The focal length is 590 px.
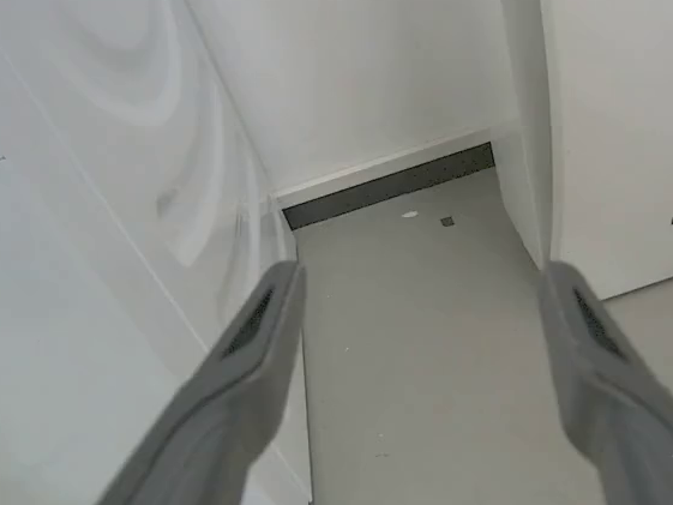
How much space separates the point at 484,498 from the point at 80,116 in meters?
0.431

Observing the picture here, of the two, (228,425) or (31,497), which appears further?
(31,497)

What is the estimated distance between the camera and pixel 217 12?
73.2 cm

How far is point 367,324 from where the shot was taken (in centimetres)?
72.5

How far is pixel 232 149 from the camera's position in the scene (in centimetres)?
69.7

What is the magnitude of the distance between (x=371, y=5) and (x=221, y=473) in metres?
0.742

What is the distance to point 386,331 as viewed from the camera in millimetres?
704

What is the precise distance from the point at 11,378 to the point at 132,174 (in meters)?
0.137

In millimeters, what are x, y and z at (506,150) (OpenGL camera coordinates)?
(181, 109, -609)

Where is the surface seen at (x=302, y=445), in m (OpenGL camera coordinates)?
(-0.030, -0.180, -0.559)

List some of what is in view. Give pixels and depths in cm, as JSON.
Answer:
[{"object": "white FEELBIRD appliance", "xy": [666, 36], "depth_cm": 41.2}, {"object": "washing machine", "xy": [5, 178], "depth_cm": 27.6}]

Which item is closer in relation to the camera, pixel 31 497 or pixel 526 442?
pixel 31 497

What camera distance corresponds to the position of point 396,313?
72.0 cm

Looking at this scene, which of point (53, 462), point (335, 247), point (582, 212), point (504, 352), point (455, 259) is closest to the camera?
point (53, 462)

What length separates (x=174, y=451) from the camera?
73mm

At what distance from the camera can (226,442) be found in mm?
77

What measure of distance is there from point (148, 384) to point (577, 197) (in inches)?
14.88

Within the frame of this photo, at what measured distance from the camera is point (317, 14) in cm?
73.9
